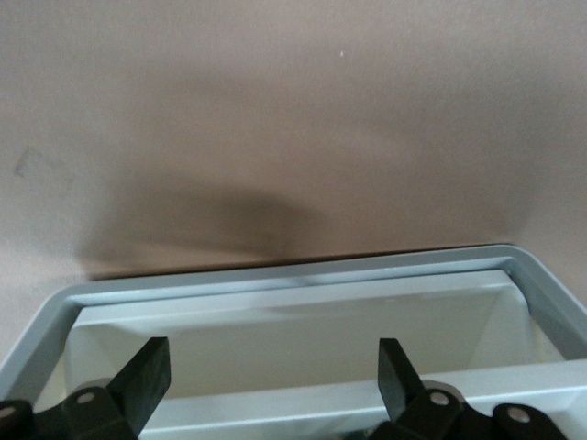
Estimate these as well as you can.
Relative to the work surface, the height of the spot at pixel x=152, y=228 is 0cm.
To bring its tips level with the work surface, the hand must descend 7cm.
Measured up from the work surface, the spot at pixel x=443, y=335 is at 2cm.
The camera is 16cm above the work surface.
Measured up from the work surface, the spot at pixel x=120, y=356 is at 3cm.
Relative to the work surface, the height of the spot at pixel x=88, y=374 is 5cm.
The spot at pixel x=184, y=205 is 0cm above the work surface.
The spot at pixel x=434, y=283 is 2cm above the work surface.
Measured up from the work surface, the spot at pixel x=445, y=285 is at 2cm.
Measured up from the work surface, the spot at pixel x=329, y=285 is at 2cm.
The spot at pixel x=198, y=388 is 3cm above the work surface.
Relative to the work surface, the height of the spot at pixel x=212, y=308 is 3cm.
